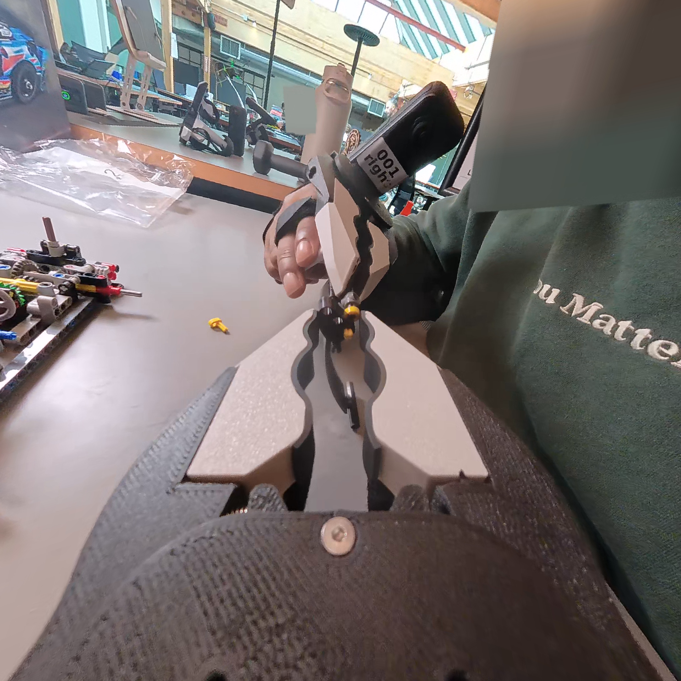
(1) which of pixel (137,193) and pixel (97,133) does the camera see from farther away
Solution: pixel (97,133)
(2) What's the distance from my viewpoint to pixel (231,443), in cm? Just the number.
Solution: 7.0
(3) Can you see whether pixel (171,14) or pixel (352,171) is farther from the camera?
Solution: pixel (171,14)
